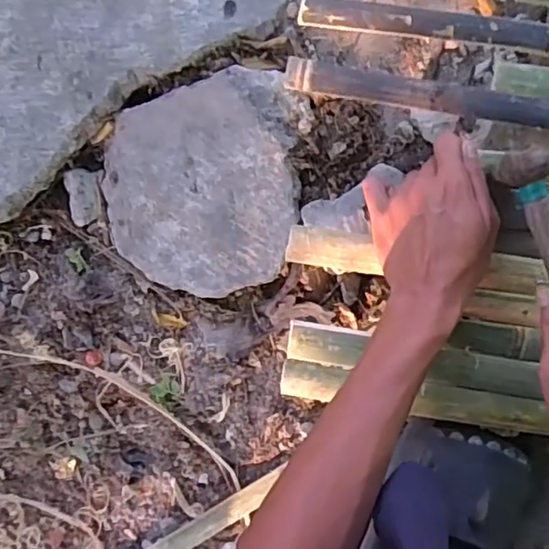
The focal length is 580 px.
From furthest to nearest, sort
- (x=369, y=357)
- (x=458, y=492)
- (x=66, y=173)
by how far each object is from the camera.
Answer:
(x=66, y=173) → (x=458, y=492) → (x=369, y=357)

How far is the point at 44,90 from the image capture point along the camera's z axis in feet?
1.823

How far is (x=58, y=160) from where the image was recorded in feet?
1.822

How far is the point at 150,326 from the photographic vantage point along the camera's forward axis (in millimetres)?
601

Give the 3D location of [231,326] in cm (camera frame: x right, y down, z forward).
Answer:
(-4.3, 5.3, 59.0)

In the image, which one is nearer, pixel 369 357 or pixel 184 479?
pixel 369 357

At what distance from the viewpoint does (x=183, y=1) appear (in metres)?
0.555

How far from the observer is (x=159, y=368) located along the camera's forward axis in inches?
23.79

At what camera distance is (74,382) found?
2.027 feet

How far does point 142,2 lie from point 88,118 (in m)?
0.124

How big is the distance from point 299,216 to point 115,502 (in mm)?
389

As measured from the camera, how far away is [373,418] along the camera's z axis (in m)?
0.410

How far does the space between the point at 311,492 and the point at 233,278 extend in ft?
0.766

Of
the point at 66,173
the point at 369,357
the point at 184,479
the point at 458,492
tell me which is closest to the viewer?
the point at 369,357

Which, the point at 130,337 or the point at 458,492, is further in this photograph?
the point at 130,337

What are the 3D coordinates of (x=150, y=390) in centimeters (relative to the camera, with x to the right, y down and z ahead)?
(-12.9, 12.0, 60.2)

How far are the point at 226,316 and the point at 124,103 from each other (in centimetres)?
23.2

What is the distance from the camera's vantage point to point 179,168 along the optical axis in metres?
0.558

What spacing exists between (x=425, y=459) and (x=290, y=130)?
1.085ft

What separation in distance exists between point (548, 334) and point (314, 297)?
216mm

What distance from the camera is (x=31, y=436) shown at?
578 mm

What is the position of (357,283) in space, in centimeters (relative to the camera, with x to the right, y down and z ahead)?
(8.0, 0.8, 55.9)

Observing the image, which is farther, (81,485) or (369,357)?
(81,485)
